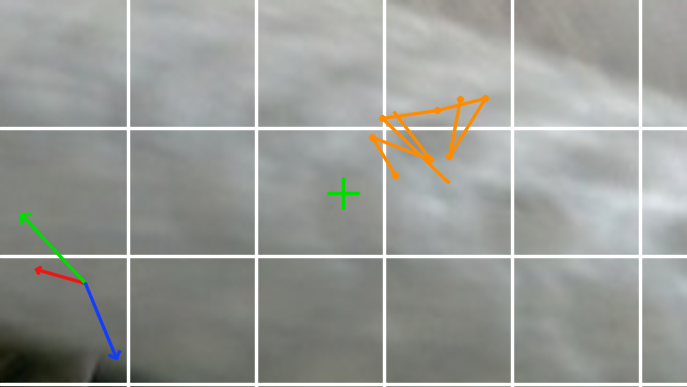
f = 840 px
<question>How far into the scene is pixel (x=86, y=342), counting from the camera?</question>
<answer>84 mm</answer>
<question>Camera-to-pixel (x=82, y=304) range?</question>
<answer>83 mm</answer>
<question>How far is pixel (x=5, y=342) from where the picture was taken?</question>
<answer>83 mm</answer>
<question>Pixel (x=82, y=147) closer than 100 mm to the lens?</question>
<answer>yes</answer>
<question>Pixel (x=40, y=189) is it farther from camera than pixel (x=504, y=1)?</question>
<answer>no</answer>
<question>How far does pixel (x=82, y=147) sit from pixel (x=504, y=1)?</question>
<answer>94 mm</answer>
